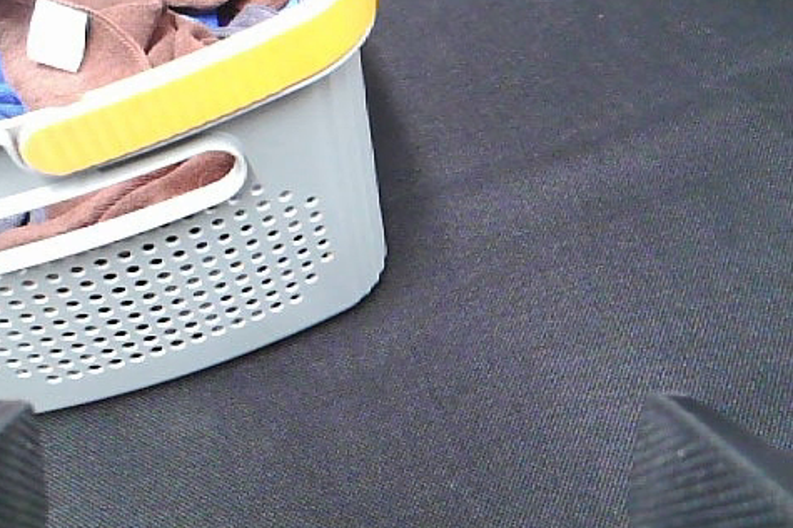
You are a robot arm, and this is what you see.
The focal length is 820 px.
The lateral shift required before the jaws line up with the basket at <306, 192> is 0.9 centimetres left.
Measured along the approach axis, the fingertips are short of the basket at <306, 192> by 24.0 centimetres.
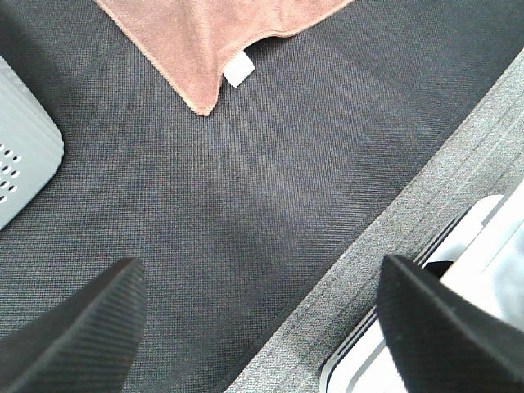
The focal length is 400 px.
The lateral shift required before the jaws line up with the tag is 1.6 centimetres left.
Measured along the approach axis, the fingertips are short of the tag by 28.6 centimetres.
